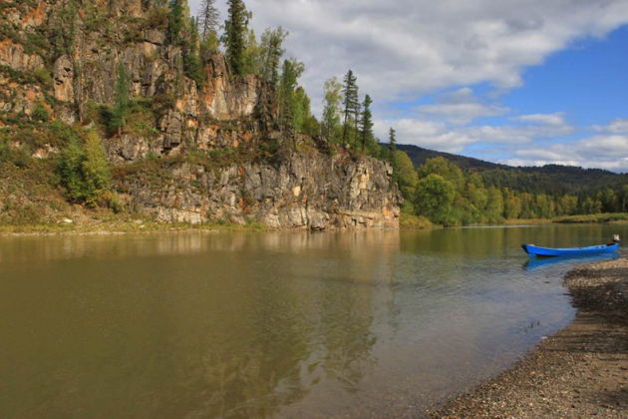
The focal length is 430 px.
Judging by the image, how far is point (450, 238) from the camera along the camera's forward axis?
74.5 m

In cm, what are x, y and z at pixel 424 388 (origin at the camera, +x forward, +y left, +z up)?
(1270, -326, -530)

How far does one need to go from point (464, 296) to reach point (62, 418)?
71.4 feet

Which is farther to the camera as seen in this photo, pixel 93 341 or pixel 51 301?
pixel 51 301

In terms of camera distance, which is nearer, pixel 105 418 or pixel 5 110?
pixel 105 418

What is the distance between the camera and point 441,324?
1973 centimetres

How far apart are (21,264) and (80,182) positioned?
38511 millimetres

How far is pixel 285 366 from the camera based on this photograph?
1441 cm

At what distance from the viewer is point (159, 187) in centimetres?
7544

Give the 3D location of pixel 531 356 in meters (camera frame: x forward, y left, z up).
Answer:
(15.38, -7.81, -5.27)

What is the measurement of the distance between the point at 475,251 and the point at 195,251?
3300 centimetres

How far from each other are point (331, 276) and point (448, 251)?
24481 mm

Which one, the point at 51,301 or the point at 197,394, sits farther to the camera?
the point at 51,301

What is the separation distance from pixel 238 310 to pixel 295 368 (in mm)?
7943

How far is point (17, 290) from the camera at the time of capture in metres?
24.6

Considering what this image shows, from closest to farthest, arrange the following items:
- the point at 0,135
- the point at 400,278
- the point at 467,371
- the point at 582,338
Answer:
the point at 467,371, the point at 582,338, the point at 400,278, the point at 0,135

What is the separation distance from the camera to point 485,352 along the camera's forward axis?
52.9 feet

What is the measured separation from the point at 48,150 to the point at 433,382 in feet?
255

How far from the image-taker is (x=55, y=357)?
14.7 meters

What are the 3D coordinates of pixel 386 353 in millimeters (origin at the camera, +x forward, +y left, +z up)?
(15922, -2682, -5345)

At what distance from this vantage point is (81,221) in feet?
212

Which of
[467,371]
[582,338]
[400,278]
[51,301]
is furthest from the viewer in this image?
[400,278]

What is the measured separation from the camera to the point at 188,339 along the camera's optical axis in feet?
55.8
